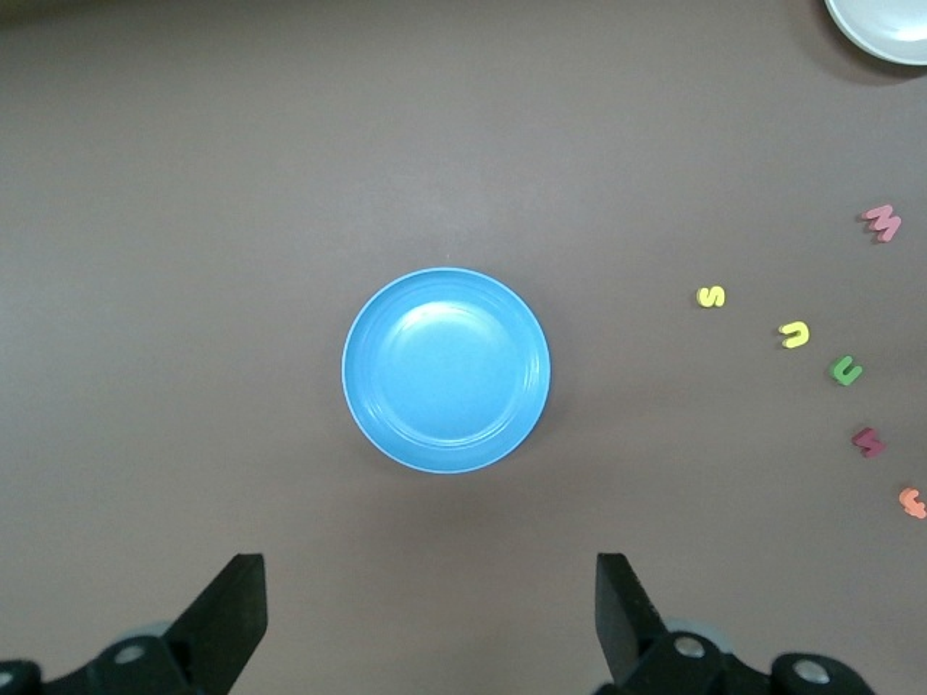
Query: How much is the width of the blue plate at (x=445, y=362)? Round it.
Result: About 20 centimetres
